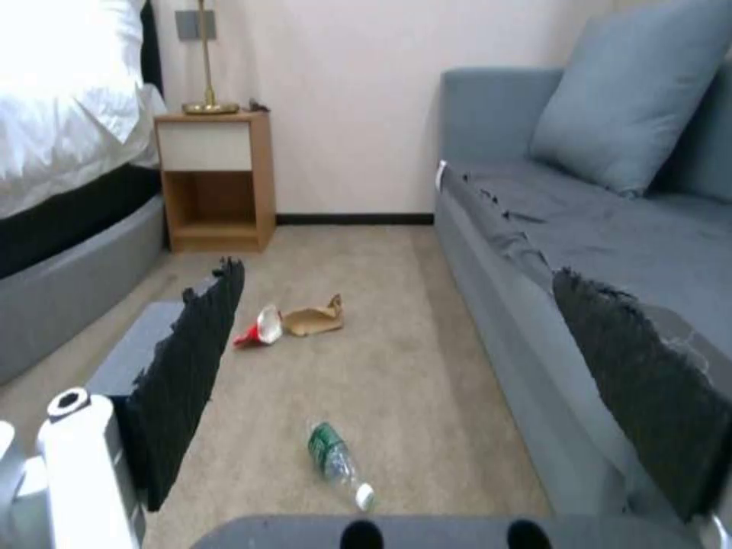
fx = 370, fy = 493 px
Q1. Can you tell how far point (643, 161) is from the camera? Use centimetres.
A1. It's about 105.5 centimetres away.

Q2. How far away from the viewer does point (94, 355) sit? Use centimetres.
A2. Depth: 102.3 centimetres.

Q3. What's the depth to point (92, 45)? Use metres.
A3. It's 1.419 metres away.

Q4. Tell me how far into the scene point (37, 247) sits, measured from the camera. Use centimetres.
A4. 99.2 centimetres or so.

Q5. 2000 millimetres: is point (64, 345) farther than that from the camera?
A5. nope

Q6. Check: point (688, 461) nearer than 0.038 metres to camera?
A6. nope

